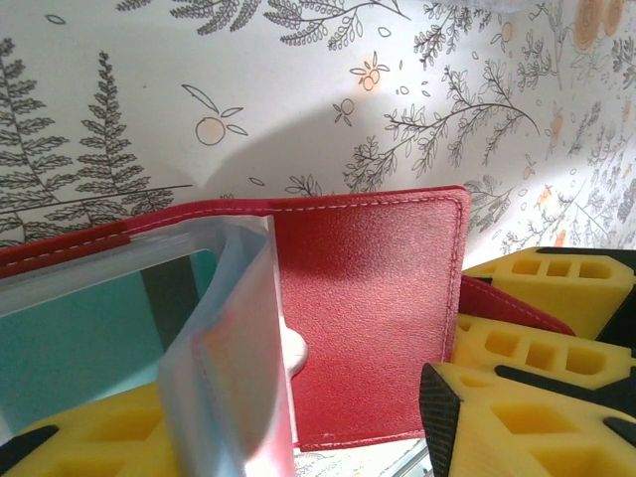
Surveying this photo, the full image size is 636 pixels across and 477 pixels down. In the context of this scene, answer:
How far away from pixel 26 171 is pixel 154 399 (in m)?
0.059

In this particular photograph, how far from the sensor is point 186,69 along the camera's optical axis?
0.101m

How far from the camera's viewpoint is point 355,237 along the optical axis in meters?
0.114

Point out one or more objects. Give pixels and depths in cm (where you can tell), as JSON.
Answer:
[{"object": "teal card", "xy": [89, 318], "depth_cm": 9.5}, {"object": "clear plastic sleeve", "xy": [235, 337]}]

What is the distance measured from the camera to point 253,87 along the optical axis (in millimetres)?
114

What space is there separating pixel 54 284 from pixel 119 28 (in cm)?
6.1

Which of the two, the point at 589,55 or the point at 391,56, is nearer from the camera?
the point at 391,56

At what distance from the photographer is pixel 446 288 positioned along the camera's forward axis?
12.6cm

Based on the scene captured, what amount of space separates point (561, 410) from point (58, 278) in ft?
0.346

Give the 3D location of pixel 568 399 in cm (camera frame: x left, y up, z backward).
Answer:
(-4.4, -2.9, -6.9)

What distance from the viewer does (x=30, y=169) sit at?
86mm

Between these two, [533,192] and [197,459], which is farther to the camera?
[533,192]

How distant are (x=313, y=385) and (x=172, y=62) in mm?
109

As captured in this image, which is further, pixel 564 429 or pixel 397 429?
pixel 397 429

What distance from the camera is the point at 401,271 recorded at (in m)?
0.120

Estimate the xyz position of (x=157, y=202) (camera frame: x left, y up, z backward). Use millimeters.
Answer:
(45, 10, -106)

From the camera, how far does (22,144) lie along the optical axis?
8.4 centimetres

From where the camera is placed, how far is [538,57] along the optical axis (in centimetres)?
21.2
